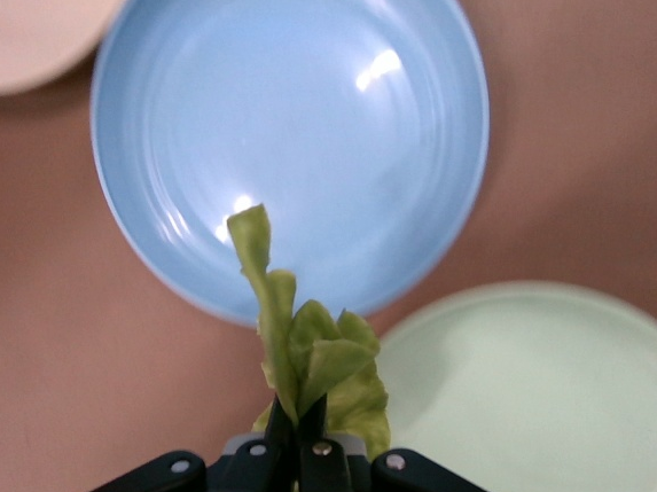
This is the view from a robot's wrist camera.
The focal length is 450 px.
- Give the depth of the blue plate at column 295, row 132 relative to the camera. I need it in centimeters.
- 23.7 cm
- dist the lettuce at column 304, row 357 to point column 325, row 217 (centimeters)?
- 10.6 cm
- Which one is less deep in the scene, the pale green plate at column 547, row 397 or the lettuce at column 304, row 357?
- The lettuce
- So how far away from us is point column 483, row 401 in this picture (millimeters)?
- 238 mm
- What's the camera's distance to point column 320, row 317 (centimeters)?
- 15.5 cm
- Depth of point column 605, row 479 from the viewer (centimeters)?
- 23.2 cm
